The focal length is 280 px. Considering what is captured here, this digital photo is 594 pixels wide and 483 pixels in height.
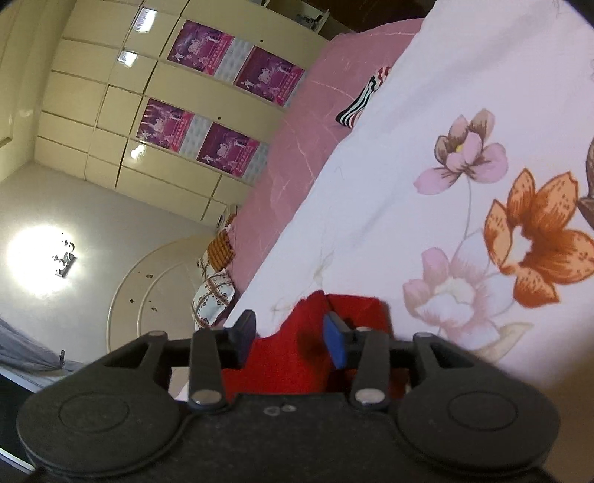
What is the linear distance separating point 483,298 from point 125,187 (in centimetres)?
280.3

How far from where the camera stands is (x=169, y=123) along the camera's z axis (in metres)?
1.99

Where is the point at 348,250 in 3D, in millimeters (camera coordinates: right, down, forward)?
(41, -3, 194)

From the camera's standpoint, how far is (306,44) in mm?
1755

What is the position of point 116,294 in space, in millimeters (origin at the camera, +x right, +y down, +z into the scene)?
(-1113, 250, 1522)

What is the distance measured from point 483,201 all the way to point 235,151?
93.77 inches

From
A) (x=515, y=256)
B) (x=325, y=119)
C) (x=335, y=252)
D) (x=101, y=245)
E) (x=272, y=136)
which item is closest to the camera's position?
(x=515, y=256)

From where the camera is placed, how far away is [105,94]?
168.7cm

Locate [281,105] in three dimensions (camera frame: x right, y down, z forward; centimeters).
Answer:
(-7.3, -122.6, 205.9)

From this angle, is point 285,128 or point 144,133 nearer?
point 285,128

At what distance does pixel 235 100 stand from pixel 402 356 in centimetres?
234.4

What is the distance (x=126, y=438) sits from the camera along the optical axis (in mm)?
40

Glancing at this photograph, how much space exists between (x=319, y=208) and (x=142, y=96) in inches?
92.83

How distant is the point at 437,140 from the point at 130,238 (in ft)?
7.58

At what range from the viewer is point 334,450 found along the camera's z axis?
43mm

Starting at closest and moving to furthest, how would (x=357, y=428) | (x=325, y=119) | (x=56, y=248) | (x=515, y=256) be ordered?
1. (x=357, y=428)
2. (x=515, y=256)
3. (x=325, y=119)
4. (x=56, y=248)

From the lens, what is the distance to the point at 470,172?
0.12 m

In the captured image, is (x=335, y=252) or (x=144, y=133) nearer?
(x=335, y=252)

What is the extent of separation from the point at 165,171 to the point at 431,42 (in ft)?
8.20

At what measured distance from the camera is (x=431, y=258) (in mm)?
127

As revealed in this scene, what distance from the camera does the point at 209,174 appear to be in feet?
7.67

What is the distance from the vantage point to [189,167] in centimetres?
227.0

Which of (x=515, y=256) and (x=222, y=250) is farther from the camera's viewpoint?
(x=222, y=250)
